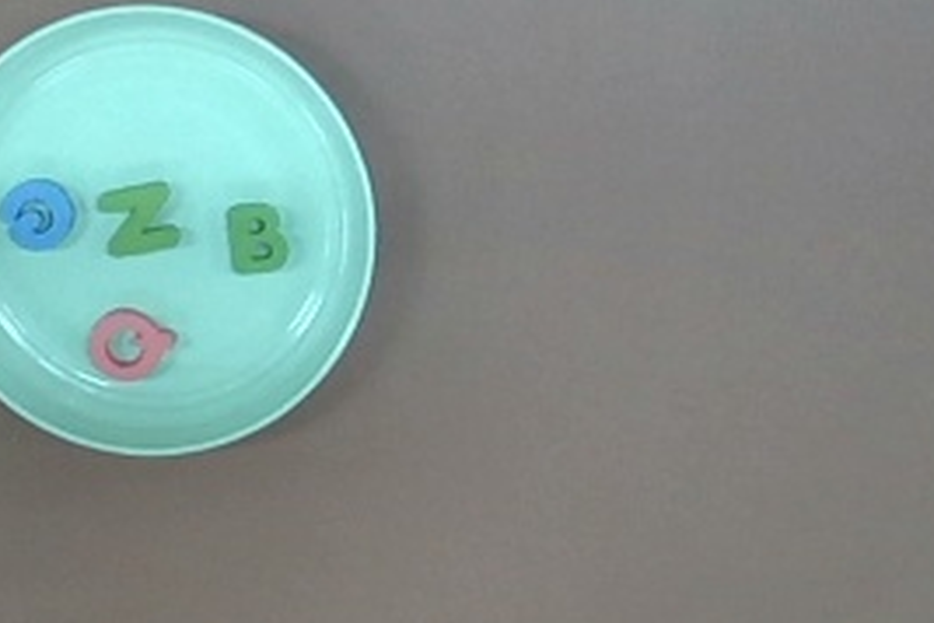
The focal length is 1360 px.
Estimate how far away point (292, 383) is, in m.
0.602
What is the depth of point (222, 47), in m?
0.588
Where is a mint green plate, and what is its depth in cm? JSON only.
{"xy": [148, 211], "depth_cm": 60.7}
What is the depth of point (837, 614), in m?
0.637
